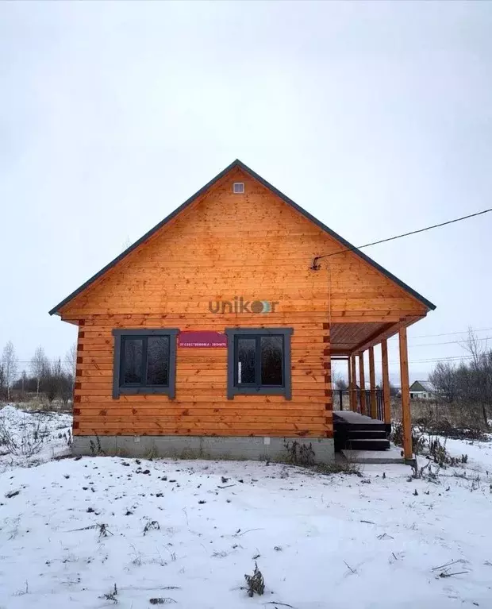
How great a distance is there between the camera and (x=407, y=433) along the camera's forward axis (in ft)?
39.2

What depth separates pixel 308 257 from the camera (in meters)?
12.9

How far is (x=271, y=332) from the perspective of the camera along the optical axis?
12.6 m

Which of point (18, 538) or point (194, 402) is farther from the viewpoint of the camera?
point (194, 402)

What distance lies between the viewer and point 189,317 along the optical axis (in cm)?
1284

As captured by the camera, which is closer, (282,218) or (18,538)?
(18,538)

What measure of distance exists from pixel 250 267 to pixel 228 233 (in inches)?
46.0

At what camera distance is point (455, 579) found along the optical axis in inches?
209

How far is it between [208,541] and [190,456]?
592 cm

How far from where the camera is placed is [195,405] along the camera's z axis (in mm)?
12492

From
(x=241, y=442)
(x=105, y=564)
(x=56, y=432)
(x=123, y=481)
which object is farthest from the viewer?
(x=56, y=432)

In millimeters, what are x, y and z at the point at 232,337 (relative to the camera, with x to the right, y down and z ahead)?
(-350, 891, 12648)

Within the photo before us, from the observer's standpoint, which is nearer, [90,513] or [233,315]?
[90,513]

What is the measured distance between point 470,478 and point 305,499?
4845 millimetres

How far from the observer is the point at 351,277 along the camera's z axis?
12.7m

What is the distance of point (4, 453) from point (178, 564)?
34.6 ft

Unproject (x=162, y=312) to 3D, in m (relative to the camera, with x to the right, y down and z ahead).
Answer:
(-2.28, 0.22, 12.90)

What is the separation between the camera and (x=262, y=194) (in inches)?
527

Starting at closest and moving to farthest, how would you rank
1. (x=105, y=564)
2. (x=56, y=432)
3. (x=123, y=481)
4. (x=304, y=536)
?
(x=105, y=564) < (x=304, y=536) < (x=123, y=481) < (x=56, y=432)

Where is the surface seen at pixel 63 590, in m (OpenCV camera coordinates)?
(-1.88, 2.95, 4.89)

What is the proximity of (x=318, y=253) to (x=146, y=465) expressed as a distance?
6.91 meters

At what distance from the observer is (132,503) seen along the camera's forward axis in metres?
7.67

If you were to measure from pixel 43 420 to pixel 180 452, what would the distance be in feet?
51.2
